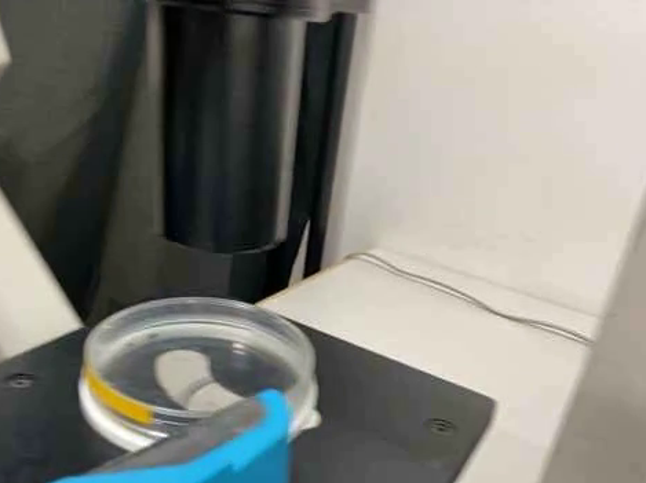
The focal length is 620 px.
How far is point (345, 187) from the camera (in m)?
1.05
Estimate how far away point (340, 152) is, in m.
1.03
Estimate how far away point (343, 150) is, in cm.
102.5
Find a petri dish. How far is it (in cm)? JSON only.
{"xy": [171, 361], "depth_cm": 27.3}
